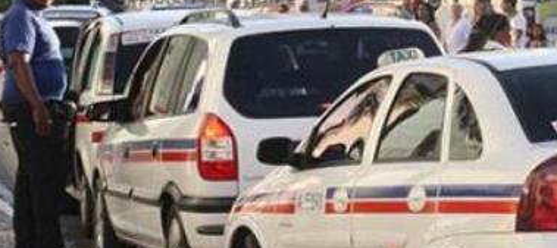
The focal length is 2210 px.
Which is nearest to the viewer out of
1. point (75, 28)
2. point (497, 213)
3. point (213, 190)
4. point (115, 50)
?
point (497, 213)

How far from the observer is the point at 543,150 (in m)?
9.17

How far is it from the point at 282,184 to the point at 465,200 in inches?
78.4

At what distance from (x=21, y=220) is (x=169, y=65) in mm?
1557

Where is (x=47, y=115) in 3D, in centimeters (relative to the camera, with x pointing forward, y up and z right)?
(1411, 6, -147)

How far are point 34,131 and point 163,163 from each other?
1370 mm

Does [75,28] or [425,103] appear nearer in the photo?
[425,103]

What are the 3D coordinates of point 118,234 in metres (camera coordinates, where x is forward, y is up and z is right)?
(14.68, -0.73, -1.06)

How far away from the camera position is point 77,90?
59.0 ft

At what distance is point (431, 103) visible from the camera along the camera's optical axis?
10118 mm

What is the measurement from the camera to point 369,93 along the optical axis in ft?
35.6

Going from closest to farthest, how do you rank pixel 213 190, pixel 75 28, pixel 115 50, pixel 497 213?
pixel 497 213, pixel 213 190, pixel 115 50, pixel 75 28

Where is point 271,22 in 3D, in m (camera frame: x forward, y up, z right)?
(13.24, 0.61, -0.04)

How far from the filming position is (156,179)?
43.9 feet

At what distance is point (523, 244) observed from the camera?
29.4 ft

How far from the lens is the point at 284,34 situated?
1311 centimetres

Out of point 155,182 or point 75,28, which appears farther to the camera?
point 75,28

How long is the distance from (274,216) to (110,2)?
6836 cm

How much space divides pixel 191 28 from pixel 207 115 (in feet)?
4.70

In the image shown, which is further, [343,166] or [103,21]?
[103,21]

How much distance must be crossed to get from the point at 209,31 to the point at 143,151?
0.90m

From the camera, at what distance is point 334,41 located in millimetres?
13296

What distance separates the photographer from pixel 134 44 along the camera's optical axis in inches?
682
